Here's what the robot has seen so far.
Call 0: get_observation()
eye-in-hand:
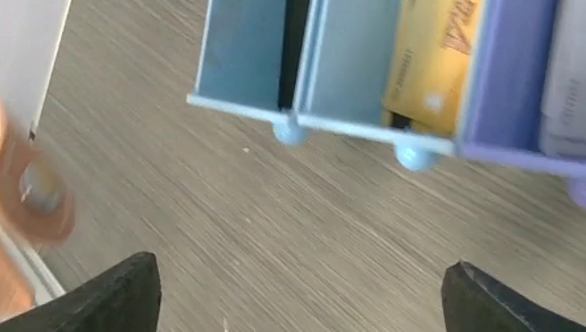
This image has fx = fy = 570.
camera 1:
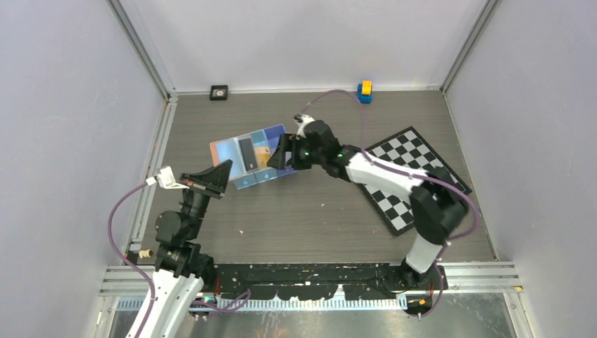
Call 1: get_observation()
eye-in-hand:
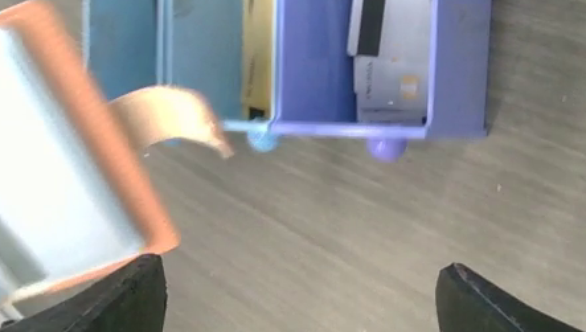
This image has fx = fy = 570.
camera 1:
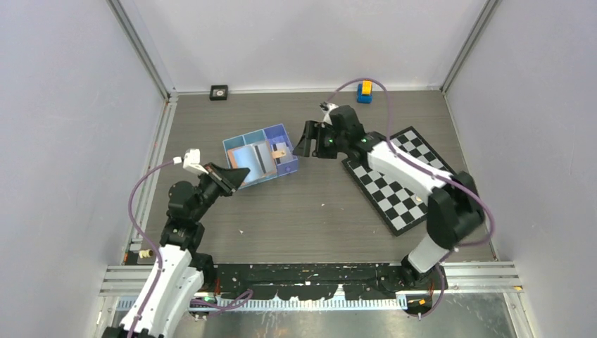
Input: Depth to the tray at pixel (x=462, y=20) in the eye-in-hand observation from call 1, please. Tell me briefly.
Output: I'd say 0.237 meters.
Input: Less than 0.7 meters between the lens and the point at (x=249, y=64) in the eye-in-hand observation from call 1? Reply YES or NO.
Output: YES
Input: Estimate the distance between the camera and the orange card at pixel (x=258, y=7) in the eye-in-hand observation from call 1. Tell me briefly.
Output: Close to 0.333 meters.
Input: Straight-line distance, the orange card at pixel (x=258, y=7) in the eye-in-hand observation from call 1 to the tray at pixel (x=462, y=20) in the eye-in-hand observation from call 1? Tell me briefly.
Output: About 0.135 meters, straight-line.
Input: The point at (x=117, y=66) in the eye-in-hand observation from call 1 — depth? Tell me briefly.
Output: Maybe 0.359 meters.
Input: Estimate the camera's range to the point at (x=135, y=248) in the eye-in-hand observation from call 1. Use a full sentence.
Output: The camera is 0.214 meters from the point at (x=135, y=248) in the eye-in-hand observation from call 1.
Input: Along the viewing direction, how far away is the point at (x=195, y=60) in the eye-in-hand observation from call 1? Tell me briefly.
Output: About 0.314 meters.
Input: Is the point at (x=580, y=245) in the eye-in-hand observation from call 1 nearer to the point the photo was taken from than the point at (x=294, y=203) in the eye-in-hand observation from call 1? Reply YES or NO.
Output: YES
